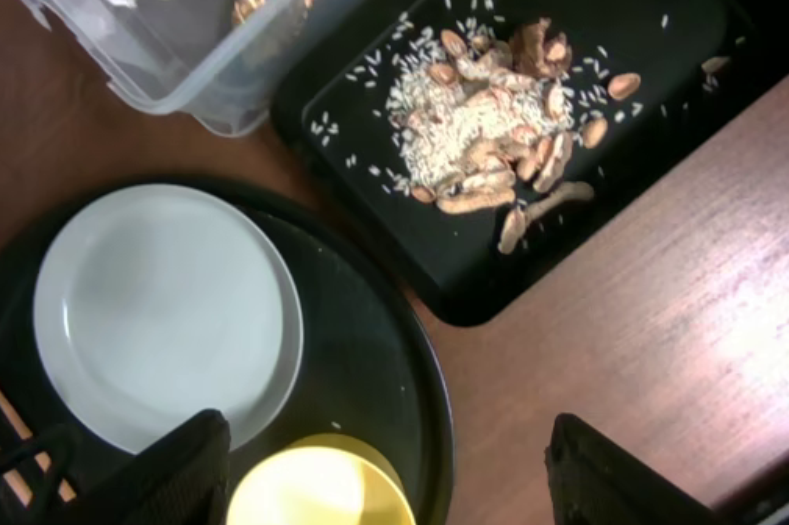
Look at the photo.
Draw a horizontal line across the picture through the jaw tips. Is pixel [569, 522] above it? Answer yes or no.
No.
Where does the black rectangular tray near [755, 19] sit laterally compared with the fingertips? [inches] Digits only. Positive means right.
+8.6
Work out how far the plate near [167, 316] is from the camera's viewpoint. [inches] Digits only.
13.8
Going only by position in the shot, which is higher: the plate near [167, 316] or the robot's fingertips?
The plate near [167, 316].
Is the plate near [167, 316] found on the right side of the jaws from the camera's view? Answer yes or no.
No.
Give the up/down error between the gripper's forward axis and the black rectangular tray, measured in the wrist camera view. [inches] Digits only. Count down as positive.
-2.9
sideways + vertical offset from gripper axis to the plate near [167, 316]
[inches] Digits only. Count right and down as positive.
-6.0, +4.5
